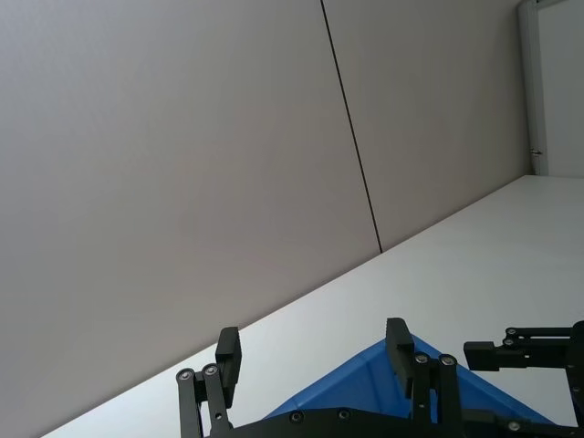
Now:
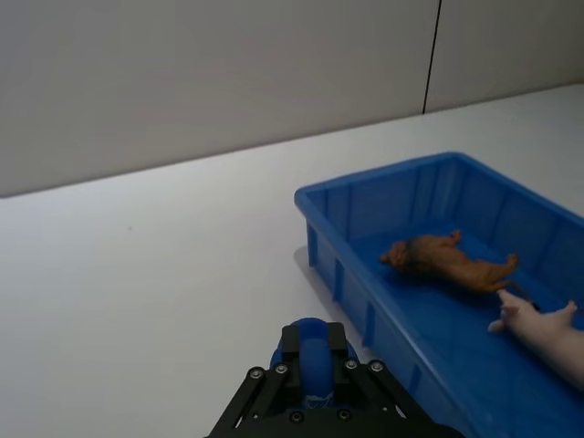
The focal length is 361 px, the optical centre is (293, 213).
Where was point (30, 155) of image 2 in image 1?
out of view
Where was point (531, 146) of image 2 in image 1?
[489, 266]
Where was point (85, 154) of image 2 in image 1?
[48, 407]
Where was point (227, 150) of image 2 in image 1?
[196, 352]
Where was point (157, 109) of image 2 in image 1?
[116, 340]
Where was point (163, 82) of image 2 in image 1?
[118, 314]
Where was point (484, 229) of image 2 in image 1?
hidden
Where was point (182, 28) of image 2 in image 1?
[126, 264]
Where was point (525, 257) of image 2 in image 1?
out of view
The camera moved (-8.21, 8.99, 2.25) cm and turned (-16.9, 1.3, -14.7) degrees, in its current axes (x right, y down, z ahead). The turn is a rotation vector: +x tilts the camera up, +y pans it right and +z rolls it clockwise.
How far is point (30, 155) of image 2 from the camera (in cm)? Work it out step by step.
Same point in image 1: out of view, so can't triangulate
Estimated depth ≈ 40.6 cm
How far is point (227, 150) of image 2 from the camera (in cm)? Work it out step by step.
Same point in image 1: (196, 352)
Lens distortion: small
With the camera's turn undone = (196, 352) rotated by (16.9, -1.3, 14.7) degrees = (175, 213)
Parallax in y = 213 − 150 = 63 px
Pixels from centre = 213 − 213 = 0 px
Depth = (focal length × move down − pixels from centre × move ahead) / parallax = (361 × 8.99 − 0 × 2.25) / 63 = (3245.39 − 0) / 63 = 3245.39 / 63 = 51.5 cm
